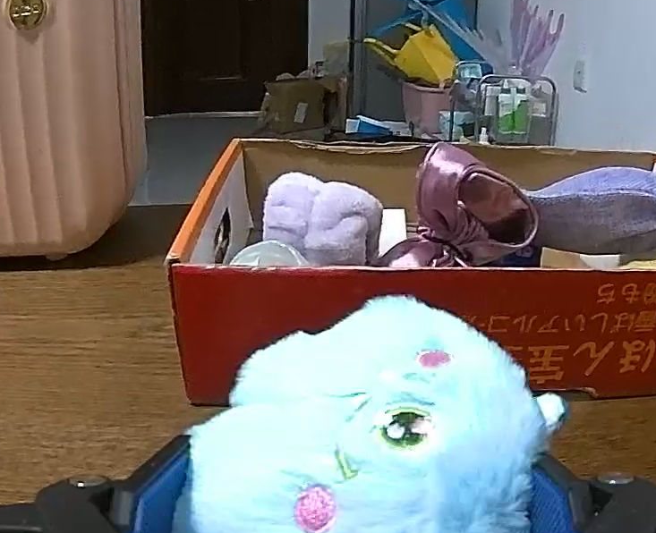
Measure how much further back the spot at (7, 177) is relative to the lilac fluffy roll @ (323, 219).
Roughly 86 mm.
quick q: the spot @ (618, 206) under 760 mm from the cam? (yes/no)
Yes.
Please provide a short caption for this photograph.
A fluffy light-blue plush toy in front of a box of assorted items
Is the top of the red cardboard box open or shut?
Open
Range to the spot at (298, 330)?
Roughly 275 mm.
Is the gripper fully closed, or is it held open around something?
Held open around something
